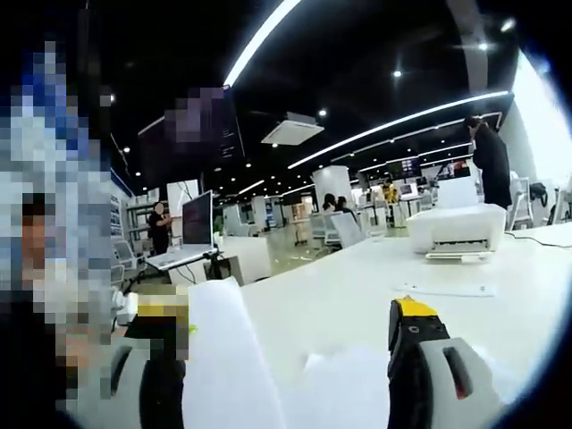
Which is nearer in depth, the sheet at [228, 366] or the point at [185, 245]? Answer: the sheet at [228, 366]
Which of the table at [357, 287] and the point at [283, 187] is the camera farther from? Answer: the point at [283, 187]
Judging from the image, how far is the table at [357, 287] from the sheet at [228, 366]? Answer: 0.40 m
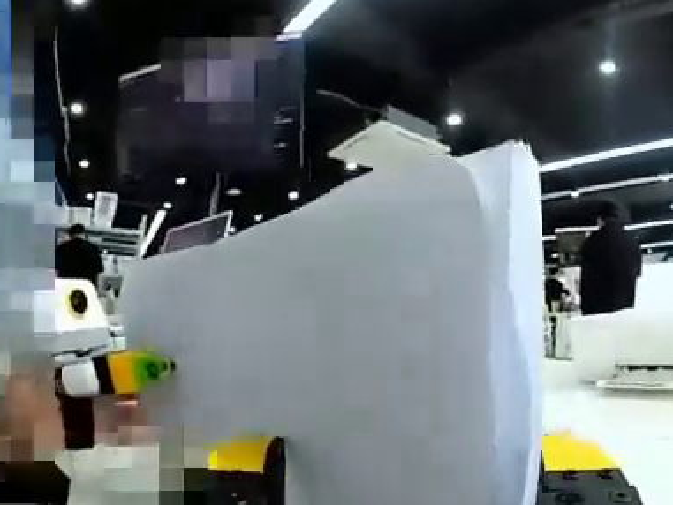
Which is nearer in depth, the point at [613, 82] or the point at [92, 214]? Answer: the point at [613, 82]
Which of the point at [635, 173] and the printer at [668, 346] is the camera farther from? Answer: the point at [635, 173]
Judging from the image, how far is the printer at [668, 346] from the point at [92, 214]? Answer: 5.28 m
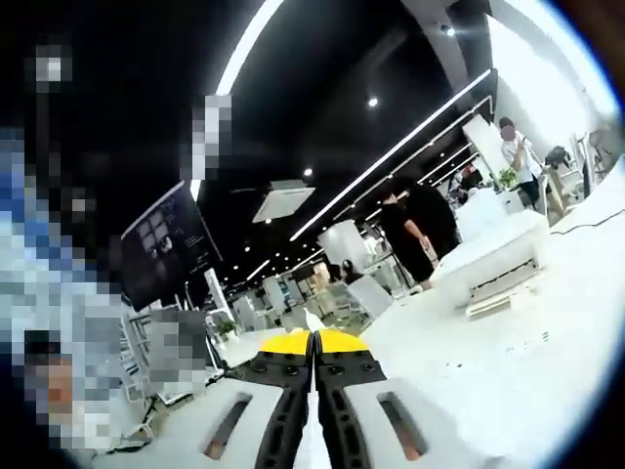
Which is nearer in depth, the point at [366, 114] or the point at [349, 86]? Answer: the point at [349, 86]
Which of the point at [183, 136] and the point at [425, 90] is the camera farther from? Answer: the point at [425, 90]
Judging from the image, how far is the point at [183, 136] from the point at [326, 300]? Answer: 4.47 m
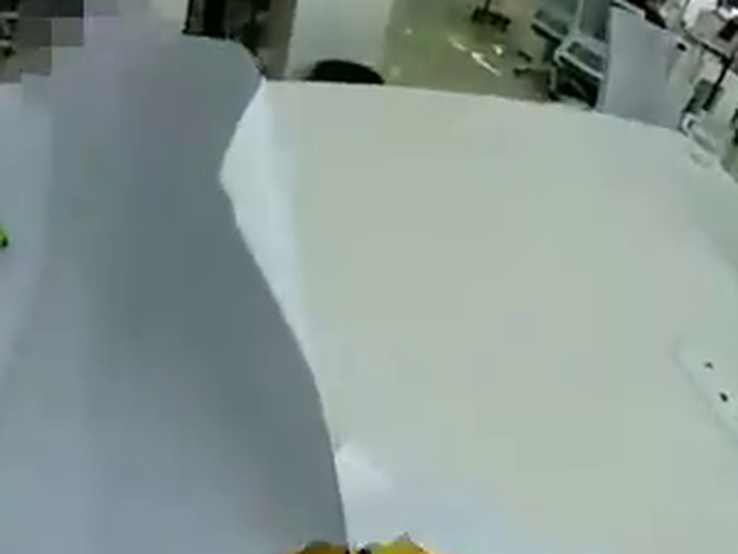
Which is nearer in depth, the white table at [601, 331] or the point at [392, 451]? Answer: the point at [392, 451]
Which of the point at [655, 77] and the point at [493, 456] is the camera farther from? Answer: the point at [655, 77]
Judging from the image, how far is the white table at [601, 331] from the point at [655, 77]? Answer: 1.47 m
